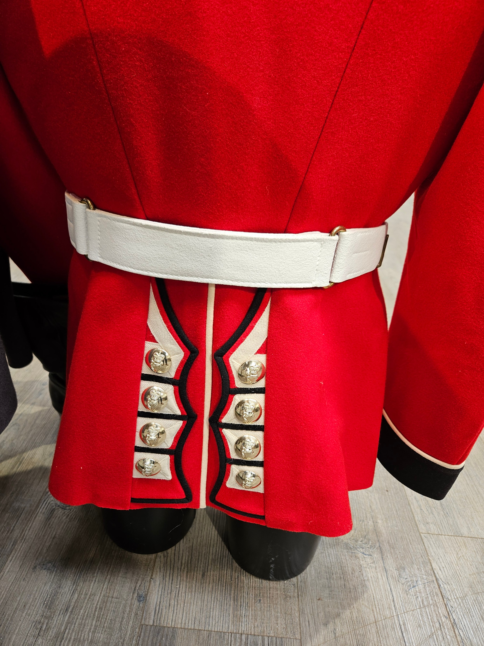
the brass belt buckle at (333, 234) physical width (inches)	0.7
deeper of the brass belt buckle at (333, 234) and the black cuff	black cuff
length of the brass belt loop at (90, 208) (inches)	2.5
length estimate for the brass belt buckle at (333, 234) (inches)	2.6
